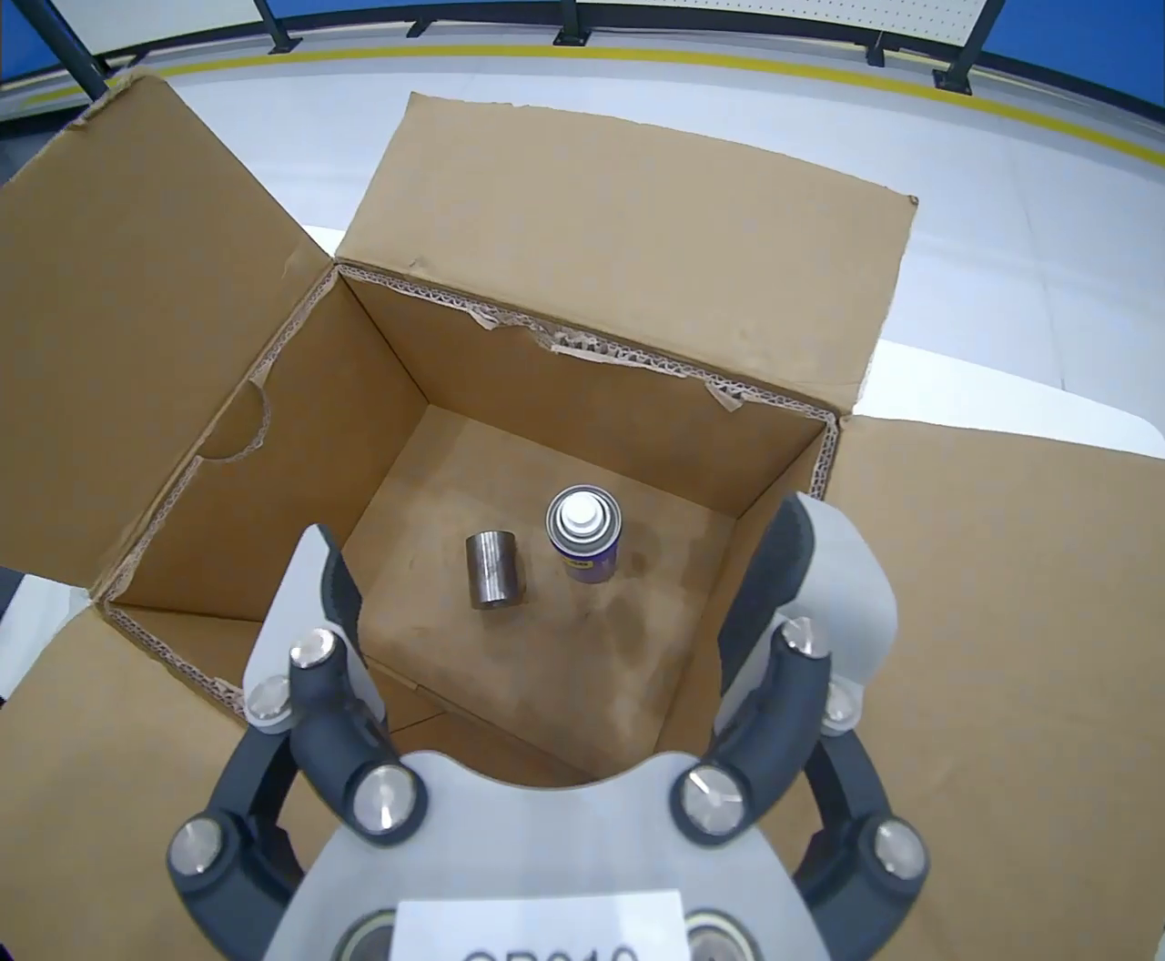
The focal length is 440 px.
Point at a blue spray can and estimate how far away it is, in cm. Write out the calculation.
Location: (583, 541)
Edge pixels: (547, 534), (621, 534)
Span in pixels = 621 - 547 = 74 px
Real span ≈ 4.1 cm
Distance from the camera = focal length · real span / span in pixels = 440 · 4.1 / 74 = 24.4 cm
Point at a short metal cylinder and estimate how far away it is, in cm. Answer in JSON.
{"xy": [493, 569], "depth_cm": 31.1}
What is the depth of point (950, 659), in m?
0.15
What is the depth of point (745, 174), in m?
0.22
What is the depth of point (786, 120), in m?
1.37
